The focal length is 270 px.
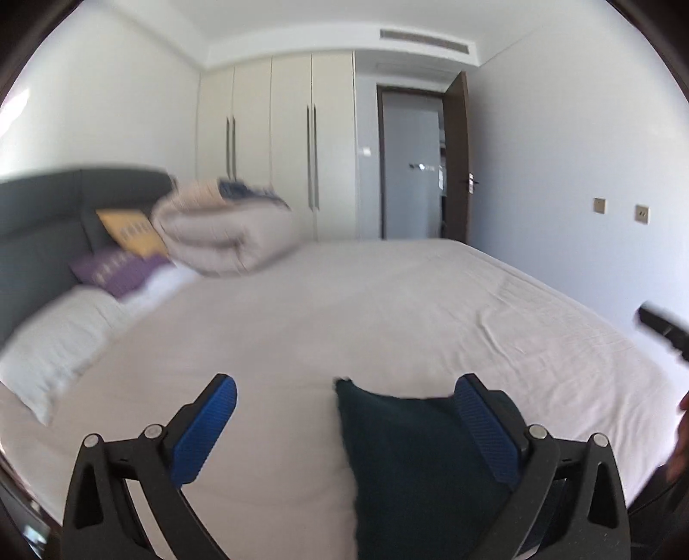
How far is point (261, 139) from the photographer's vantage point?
82.88 inches

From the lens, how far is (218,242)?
3.391ft

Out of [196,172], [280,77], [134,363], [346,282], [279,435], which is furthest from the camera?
[196,172]

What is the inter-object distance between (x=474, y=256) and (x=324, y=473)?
1.156 m

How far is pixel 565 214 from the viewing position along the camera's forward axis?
117.8 cm

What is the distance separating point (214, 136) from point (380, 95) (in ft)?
6.125

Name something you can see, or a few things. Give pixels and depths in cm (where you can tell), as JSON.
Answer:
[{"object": "purple cushion", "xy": [112, 272]}, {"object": "grey headboard", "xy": [39, 224]}, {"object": "rolled beige duvet", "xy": [228, 237], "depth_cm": 101.2}, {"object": "dark green knitted garment", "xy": [414, 465], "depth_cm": 24.2}, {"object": "yellow cushion", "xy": [129, 231], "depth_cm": 85.0}, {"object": "white bed sheet", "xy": [366, 310], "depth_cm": 67.0}]

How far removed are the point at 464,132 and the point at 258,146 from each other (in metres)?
1.909

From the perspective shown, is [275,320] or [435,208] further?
[435,208]

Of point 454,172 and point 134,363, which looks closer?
point 134,363

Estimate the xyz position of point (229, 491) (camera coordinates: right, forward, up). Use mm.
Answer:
(-134, 224, -224)

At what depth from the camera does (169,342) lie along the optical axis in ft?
1.773

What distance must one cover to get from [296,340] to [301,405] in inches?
7.71

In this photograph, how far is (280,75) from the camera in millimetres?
1853

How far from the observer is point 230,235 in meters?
1.006

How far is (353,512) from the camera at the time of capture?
0.682ft

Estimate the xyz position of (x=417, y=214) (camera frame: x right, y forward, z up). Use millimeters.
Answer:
(1058, 3613, 1208)

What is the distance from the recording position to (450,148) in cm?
219.6
